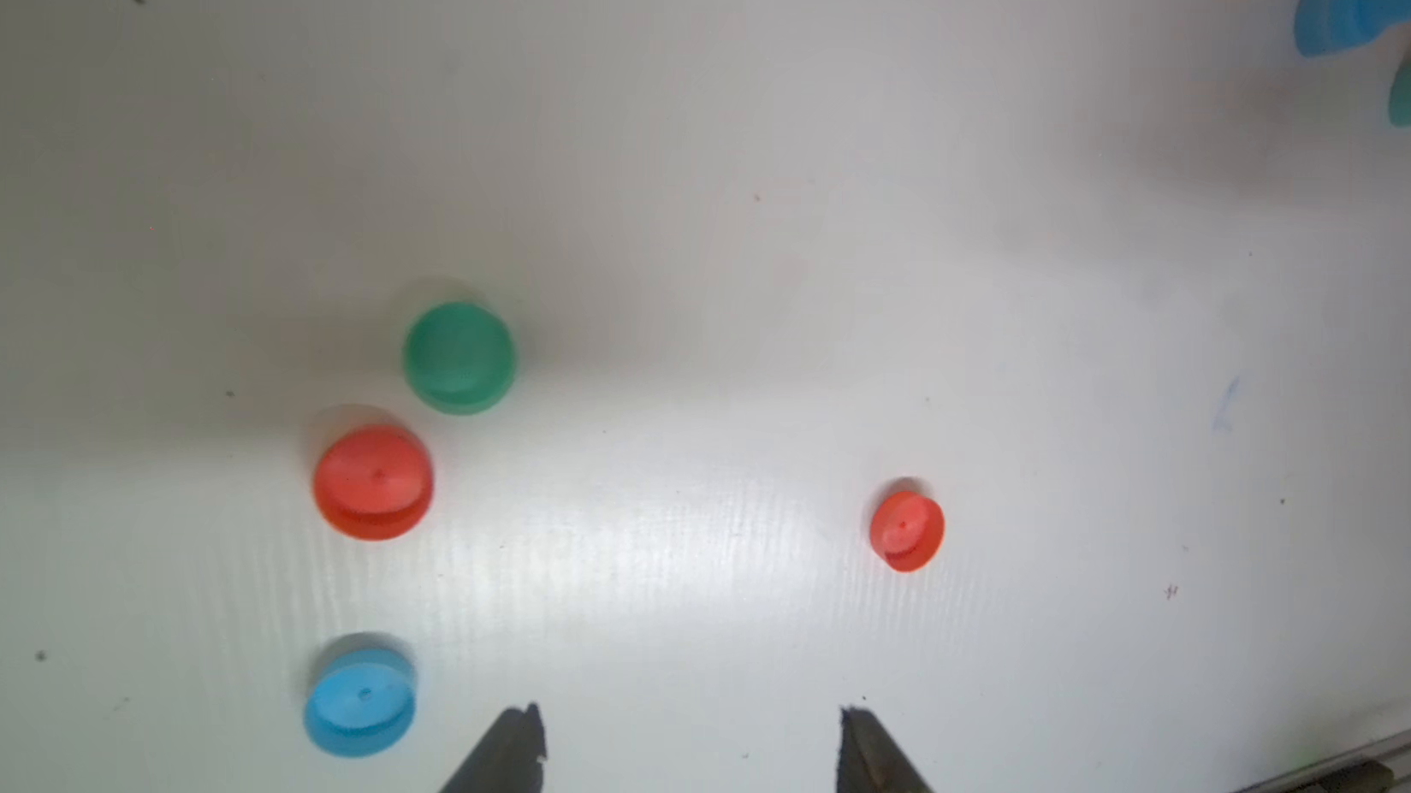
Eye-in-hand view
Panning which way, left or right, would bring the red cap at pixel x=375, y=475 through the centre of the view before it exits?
Left
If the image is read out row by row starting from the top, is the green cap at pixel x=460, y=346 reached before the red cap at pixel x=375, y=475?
Yes
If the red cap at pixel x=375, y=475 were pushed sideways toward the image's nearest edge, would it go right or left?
Left
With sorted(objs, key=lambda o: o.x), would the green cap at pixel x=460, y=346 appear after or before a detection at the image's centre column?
Before
